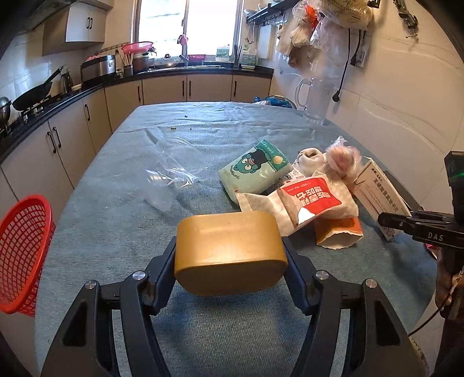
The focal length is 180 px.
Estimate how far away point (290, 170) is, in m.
0.189
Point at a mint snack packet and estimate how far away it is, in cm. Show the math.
Position in the image: (255, 168)
Edge pixels: (226, 191), (282, 152)
Size in pixels = √((282 - 226)² + (191 - 152)²) = 68 px
Physical size ≈ 7.7 cm
Depth = focal length · physical size / size in pixels = 180 · 7.7 / 68 = 20.4 cm
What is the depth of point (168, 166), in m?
0.249
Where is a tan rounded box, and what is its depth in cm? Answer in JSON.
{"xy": [229, 249], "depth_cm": 8.0}
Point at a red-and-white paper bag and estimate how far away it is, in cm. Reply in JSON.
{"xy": [310, 203], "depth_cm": 14.4}
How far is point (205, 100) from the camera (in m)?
1.343
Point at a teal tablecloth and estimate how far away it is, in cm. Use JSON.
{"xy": [116, 220], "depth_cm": 16.7}
